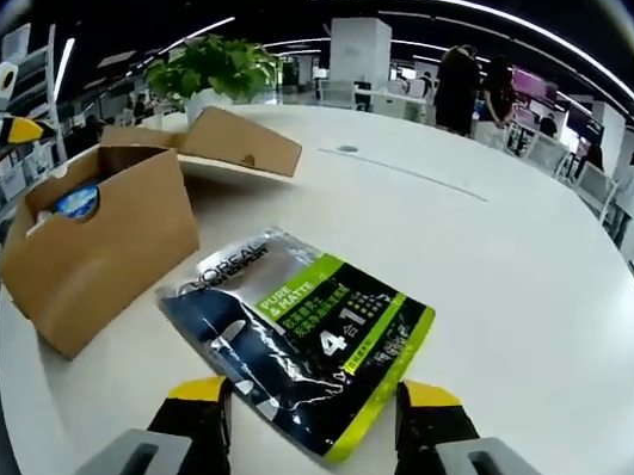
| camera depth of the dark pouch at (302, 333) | 14 cm |
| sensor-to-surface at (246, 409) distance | 10 cm |
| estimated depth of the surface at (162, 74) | 49 cm |
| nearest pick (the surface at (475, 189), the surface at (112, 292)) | The surface at (112, 292) |
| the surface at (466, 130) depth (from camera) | 210 cm |
